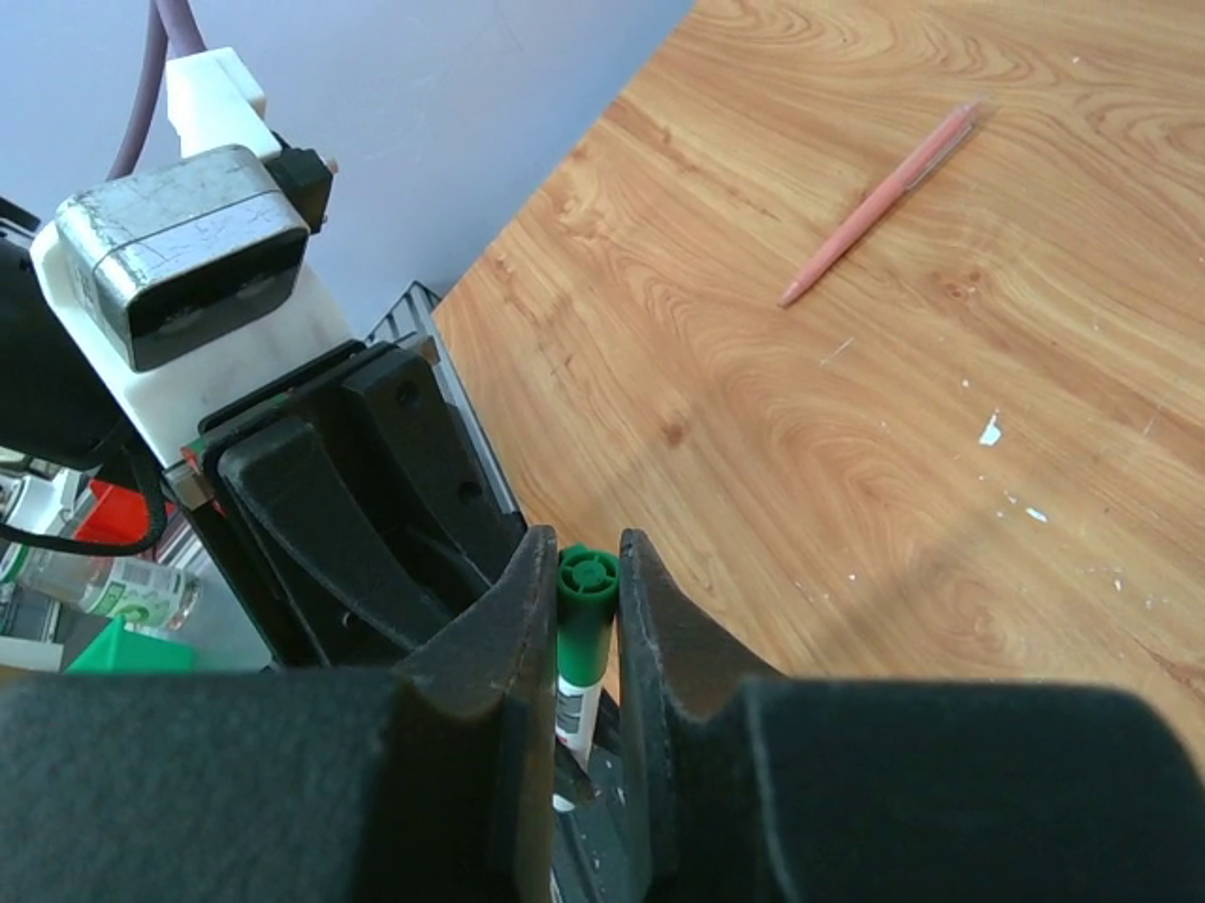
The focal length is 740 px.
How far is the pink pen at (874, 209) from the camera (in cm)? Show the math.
Actual size ≈ 14.6 cm
Endpoints: (779, 305), (980, 104)
Size in pixels = √((980 - 779)² + (305 - 104)²) = 284 px
Distance from the camera = focal length · actual size / size in pixels = 740 · 14.6 / 284 = 38.0 cm
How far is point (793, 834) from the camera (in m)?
0.034
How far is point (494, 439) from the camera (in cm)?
55.3
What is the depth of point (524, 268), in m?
0.630
